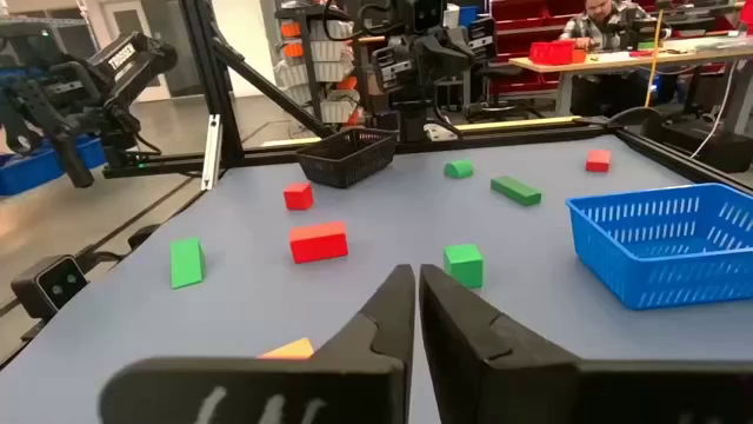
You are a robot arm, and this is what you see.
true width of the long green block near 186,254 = 1.4 in
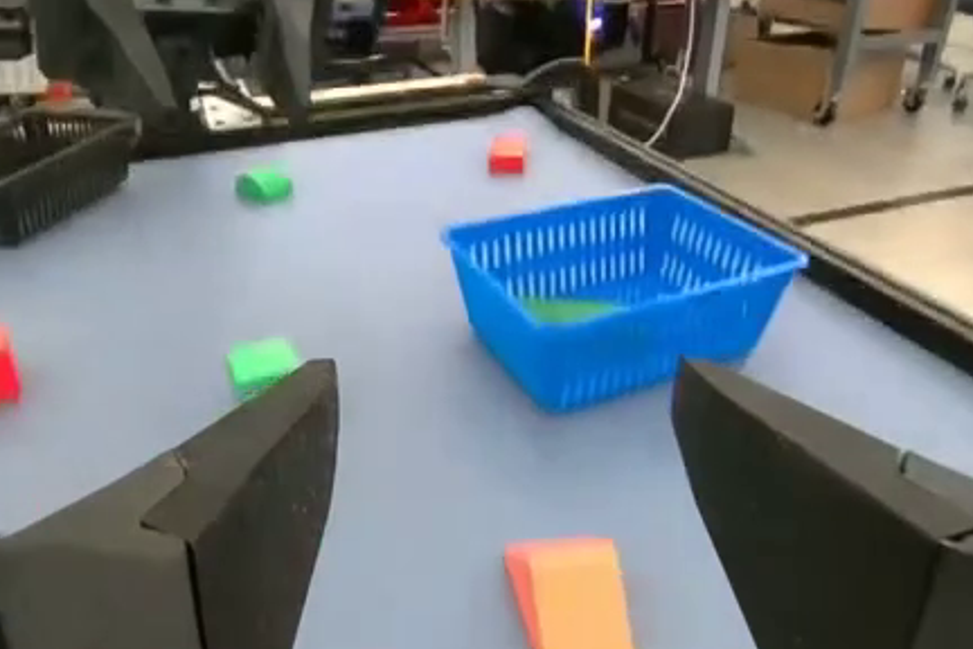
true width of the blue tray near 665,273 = 6.5 in
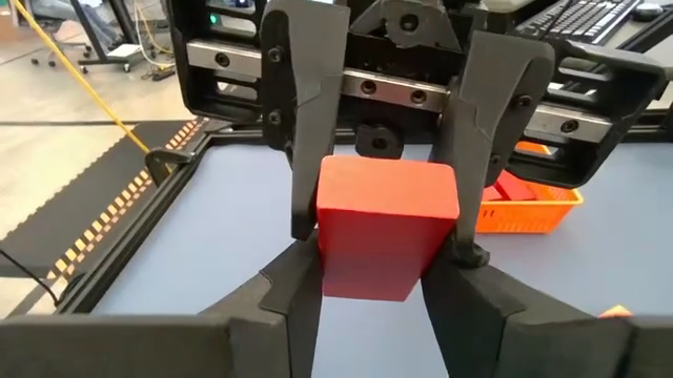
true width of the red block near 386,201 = 1.3 in
